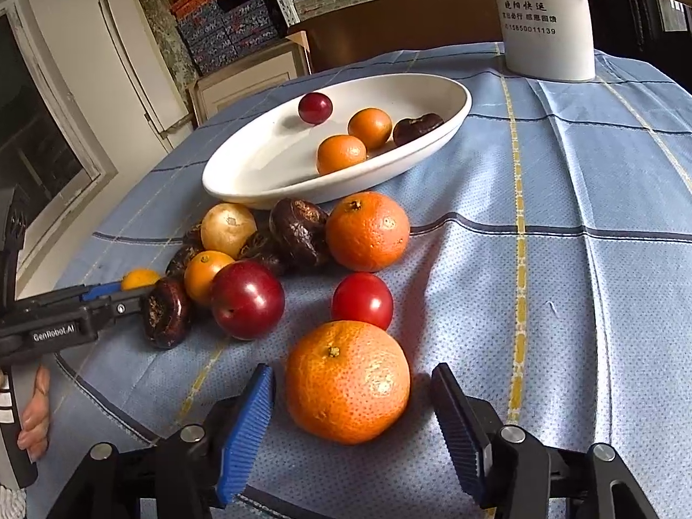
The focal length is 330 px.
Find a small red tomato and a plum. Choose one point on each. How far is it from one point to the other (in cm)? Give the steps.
Small red tomato: pixel (362, 300), depth ≈ 14.1 cm
Plum: pixel (248, 299), depth ≈ 15.4 cm
Difference in the image plane ≈ 5.4 cm
Depth difference = 15.4 - 14.1 = 1.3 cm
Total distance = √(difference in the image plane² + depth difference²) = √(5.4² + 1.3²) = 5.6 cm
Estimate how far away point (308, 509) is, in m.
0.106
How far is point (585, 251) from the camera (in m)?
0.145
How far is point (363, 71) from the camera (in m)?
0.529
